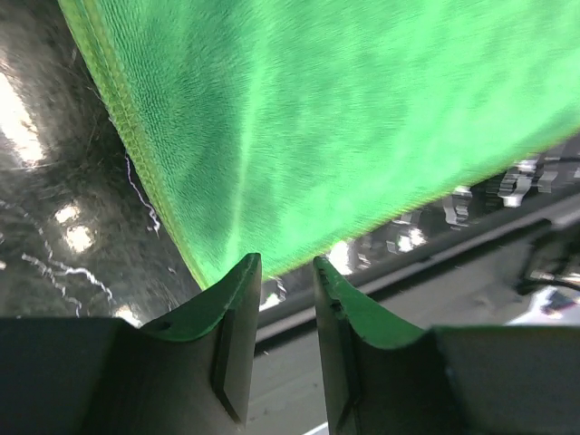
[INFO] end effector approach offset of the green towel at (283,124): 55mm
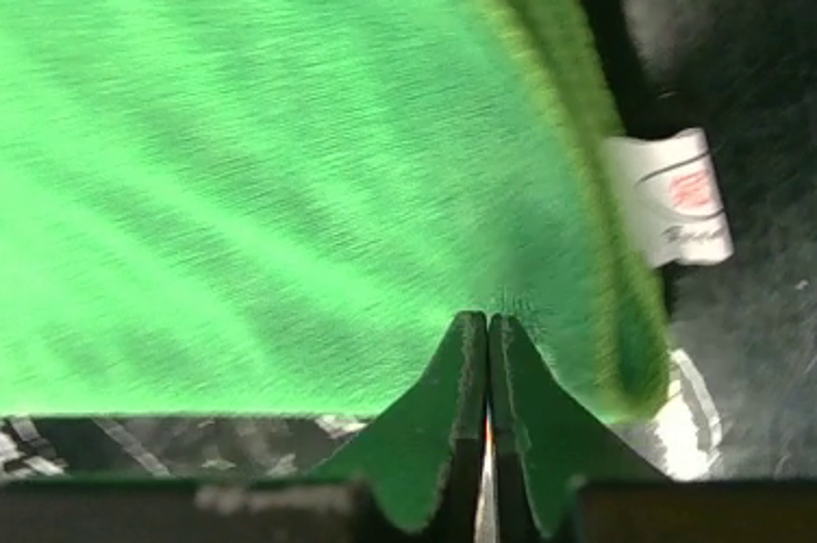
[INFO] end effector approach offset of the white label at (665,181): 17mm
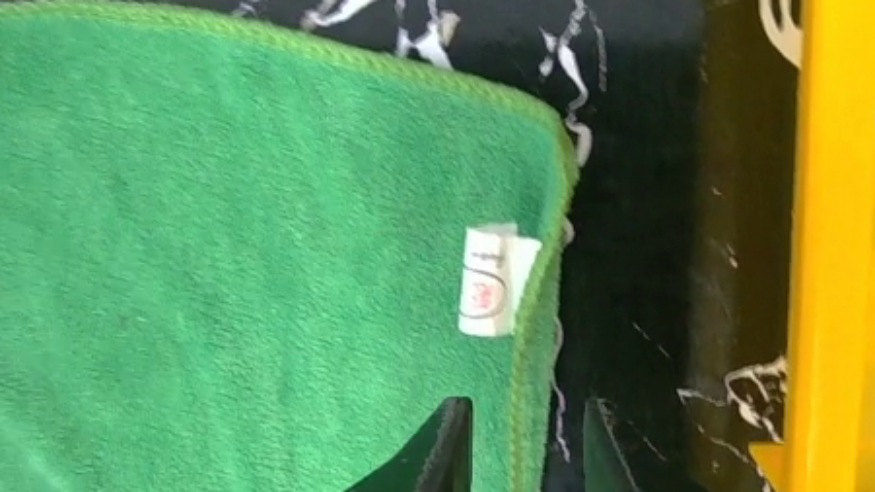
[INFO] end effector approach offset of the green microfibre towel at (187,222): 70mm
